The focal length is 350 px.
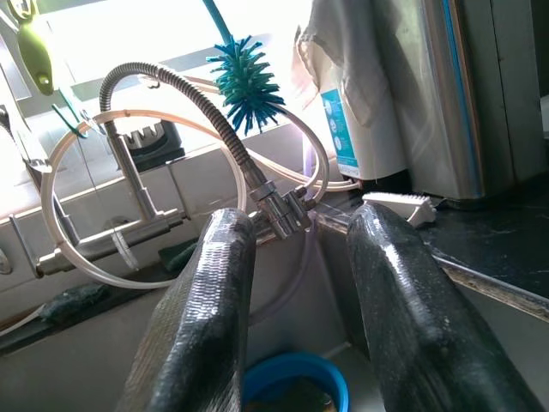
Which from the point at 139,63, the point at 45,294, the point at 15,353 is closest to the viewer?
the point at 139,63

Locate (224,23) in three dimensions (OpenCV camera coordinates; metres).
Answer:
(-0.052, -0.183, 0.332)

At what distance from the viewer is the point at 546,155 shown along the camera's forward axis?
32.5 cm

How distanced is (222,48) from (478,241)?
27.8 cm

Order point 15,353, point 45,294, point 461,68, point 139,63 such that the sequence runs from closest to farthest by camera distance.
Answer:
point 461,68 < point 139,63 < point 15,353 < point 45,294

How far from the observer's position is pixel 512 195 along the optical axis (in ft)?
1.06

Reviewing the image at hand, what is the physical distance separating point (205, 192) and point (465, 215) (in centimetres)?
31.7

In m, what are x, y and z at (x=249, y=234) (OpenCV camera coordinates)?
(-0.007, 0.006, 0.085)

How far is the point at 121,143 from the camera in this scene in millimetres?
411

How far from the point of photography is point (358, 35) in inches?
14.30

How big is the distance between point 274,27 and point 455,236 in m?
0.37

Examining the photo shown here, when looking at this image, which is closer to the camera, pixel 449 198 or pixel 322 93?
pixel 449 198

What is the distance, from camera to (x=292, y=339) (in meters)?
0.50

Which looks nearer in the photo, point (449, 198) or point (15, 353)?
point (449, 198)

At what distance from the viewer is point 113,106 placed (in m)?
0.40

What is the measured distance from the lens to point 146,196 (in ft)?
1.39

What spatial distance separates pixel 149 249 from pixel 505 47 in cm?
44.4

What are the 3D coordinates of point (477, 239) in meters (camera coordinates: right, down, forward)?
(0.163, 0.024, 0.278)

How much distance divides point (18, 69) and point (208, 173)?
9.52 inches

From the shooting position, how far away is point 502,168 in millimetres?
316

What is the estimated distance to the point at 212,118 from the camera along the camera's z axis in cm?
30.5

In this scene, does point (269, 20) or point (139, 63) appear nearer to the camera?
point (139, 63)

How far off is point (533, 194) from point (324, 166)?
195 mm
